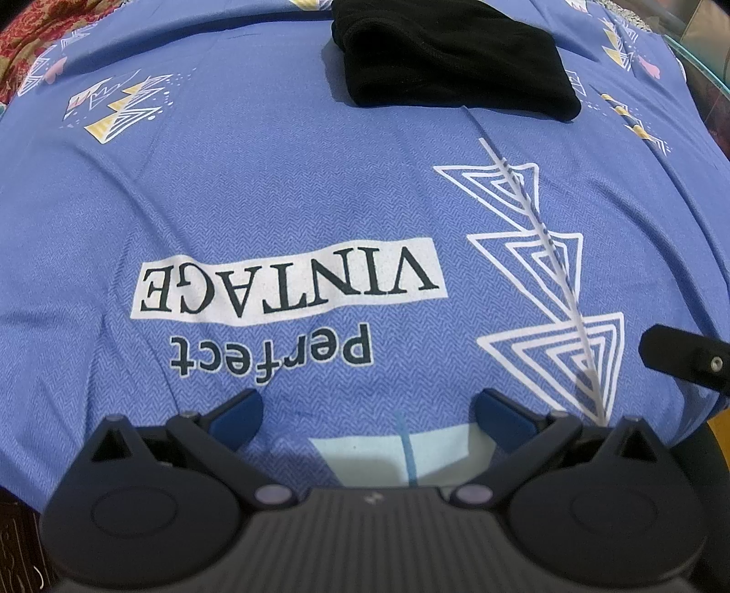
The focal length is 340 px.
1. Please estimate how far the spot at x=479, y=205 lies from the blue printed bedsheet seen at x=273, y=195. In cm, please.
11.9 centimetres
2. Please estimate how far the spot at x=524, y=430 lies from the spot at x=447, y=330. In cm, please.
6.1 centimetres
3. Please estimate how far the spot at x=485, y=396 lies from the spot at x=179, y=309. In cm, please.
14.2 centimetres
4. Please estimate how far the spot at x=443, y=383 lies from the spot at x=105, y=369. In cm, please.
15.6 centimetres
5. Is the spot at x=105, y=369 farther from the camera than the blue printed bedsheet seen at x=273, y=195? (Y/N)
N
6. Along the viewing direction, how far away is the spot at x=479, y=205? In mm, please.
186 millimetres
